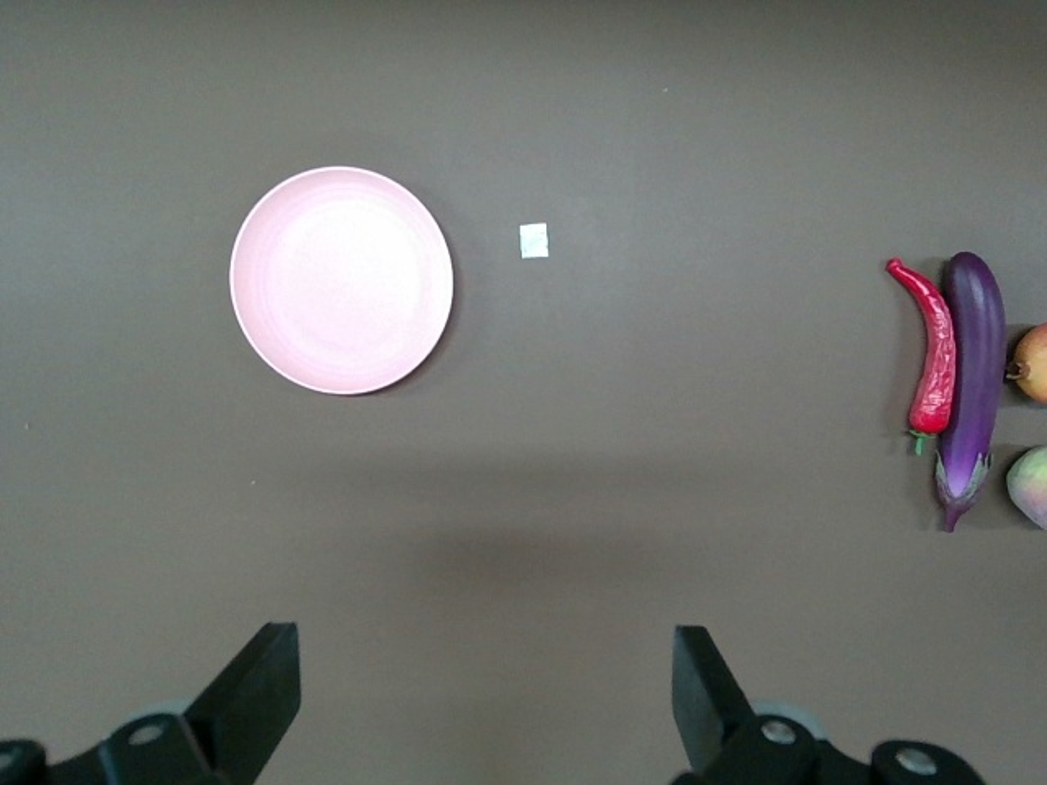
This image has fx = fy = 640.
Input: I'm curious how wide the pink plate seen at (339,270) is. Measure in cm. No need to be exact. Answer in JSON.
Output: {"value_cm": 20}
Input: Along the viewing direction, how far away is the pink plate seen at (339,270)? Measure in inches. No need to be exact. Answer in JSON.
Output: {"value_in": 23}
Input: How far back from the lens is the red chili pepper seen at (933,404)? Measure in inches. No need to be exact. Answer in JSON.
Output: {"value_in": 22}
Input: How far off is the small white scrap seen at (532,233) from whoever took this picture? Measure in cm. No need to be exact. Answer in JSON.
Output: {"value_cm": 57}
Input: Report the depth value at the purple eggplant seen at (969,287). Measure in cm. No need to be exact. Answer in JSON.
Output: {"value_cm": 54}
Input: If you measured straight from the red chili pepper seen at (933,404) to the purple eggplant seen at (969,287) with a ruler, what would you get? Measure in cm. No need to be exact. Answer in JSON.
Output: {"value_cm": 10}
